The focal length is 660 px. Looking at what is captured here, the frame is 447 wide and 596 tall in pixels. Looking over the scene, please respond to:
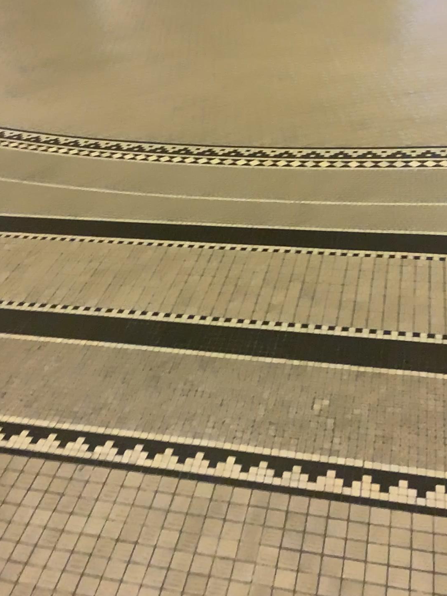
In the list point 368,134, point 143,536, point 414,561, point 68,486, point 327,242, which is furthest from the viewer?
point 368,134

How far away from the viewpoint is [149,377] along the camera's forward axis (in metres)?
1.89

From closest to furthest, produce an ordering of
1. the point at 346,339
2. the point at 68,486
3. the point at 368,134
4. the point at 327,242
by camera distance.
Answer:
the point at 68,486 → the point at 346,339 → the point at 327,242 → the point at 368,134

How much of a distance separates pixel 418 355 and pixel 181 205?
48.3 inches

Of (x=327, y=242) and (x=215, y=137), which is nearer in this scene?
(x=327, y=242)

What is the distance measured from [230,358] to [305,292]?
377 millimetres

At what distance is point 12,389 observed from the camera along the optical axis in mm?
1908

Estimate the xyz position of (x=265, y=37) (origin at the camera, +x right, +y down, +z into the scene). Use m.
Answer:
(0.29, -1.82, 4.52)

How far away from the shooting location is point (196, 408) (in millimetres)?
1770

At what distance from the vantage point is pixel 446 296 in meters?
2.03

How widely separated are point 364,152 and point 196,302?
1.24 m

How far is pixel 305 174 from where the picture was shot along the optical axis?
9.21 feet

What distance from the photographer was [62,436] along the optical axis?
1737 millimetres

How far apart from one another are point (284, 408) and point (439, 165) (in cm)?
151

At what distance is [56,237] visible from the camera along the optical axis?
8.52 ft

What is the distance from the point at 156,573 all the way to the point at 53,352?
833 millimetres

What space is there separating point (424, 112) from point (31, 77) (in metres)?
2.57

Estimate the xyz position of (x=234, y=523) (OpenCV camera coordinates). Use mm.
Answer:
(24, 495, 1482)

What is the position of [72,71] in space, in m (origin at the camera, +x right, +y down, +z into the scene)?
(-1.01, -1.50, 4.32)

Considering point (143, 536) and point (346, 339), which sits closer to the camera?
point (143, 536)

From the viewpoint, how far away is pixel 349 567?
1372 millimetres

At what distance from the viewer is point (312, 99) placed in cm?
349

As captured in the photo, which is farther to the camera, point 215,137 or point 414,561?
point 215,137
